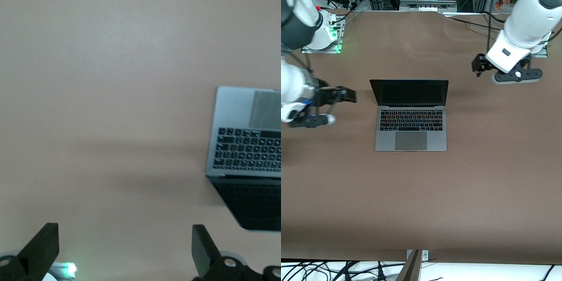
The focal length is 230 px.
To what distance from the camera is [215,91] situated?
502 mm

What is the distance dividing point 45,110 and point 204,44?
0.370 m

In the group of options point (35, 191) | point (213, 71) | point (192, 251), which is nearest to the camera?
point (192, 251)

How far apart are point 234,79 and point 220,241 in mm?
411

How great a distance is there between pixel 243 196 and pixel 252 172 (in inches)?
4.35

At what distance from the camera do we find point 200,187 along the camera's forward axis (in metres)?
0.554

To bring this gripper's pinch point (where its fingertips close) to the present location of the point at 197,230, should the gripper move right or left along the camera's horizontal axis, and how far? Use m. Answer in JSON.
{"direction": "right", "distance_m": 0.045}

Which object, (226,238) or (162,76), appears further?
(226,238)

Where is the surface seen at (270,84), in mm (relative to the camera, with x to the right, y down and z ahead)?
(291, -123, 504)

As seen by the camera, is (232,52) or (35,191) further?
(35,191)

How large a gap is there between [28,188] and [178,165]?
0.362m

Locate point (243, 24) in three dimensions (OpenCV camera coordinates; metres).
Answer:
(0.215, -0.242, 0.471)

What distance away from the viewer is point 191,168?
542 mm

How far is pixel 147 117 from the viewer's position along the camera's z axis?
1.673 ft

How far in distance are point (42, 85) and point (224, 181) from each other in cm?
45.5

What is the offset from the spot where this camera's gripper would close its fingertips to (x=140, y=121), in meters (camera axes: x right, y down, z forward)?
(0.010, -0.107, 0.348)

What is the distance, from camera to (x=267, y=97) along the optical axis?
0.504m

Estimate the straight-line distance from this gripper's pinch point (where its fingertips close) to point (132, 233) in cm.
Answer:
44.8

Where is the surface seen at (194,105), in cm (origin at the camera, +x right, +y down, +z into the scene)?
(12.0, -7.9, 50.8)

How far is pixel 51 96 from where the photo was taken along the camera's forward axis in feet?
1.608

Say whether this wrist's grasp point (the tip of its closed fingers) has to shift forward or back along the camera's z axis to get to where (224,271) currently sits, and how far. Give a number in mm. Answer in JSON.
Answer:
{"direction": "back", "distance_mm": 67}

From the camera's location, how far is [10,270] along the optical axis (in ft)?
0.318

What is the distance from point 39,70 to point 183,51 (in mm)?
305

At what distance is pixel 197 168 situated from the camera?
0.543m

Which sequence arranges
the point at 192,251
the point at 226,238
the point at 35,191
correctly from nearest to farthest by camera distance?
the point at 192,251 < the point at 35,191 < the point at 226,238

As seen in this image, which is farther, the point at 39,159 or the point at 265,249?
the point at 265,249

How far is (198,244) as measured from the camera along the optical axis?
13.2 cm
